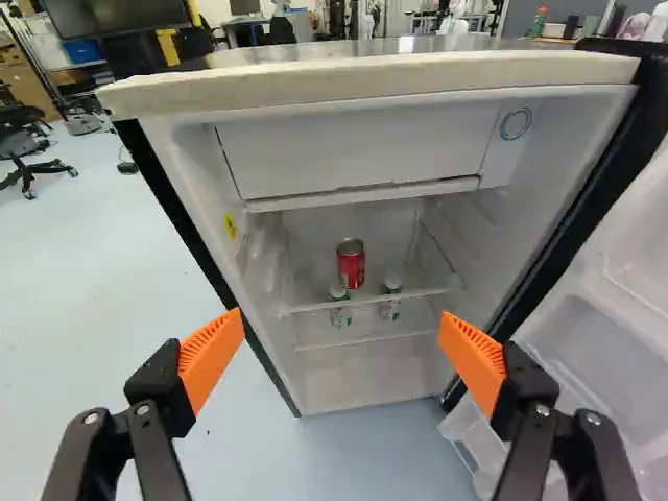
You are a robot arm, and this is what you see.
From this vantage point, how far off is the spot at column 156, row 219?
149.9 centimeters

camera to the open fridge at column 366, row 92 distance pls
19.6 centimeters

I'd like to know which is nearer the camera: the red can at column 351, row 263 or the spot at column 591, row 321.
the spot at column 591, row 321

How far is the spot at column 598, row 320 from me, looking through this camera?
24.9 centimeters

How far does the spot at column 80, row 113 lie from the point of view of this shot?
311.2 centimeters

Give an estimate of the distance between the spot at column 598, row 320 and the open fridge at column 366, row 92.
31.5 centimeters

